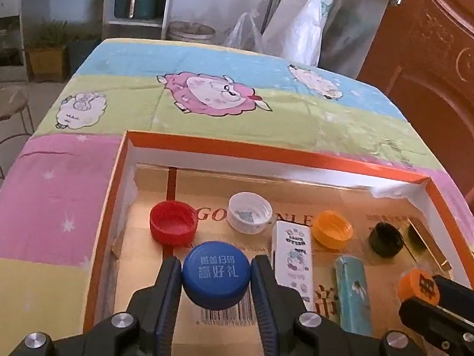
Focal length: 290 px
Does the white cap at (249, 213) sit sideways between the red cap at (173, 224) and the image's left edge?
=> no
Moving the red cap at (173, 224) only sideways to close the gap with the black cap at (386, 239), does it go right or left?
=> right
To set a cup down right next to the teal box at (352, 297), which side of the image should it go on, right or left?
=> right
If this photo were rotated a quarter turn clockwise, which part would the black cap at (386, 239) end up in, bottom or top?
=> bottom
